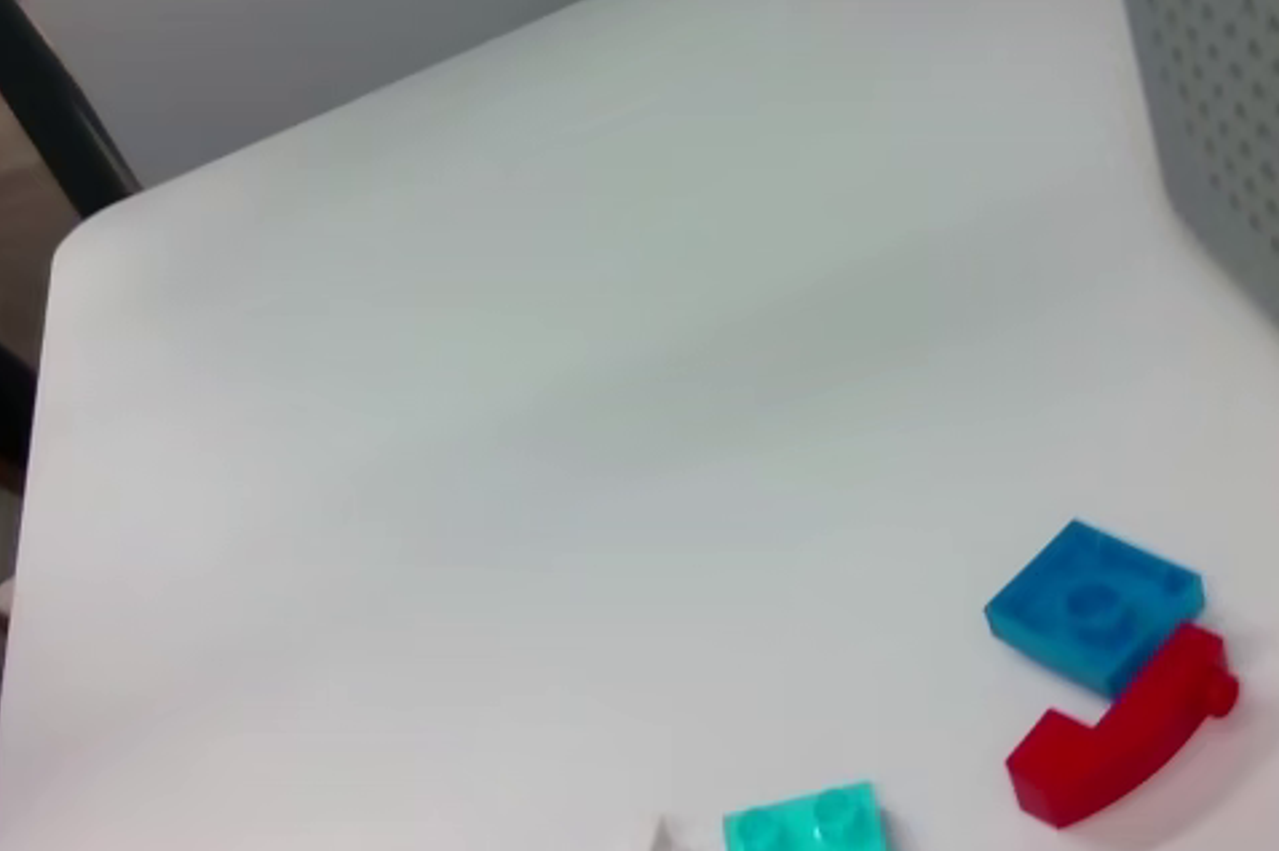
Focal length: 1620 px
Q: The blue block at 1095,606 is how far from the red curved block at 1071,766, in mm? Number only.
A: 41
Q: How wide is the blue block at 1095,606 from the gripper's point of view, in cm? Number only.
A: 3.3
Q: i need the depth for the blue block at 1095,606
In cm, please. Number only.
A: 34.3
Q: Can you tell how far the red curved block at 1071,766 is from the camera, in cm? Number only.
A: 31.4
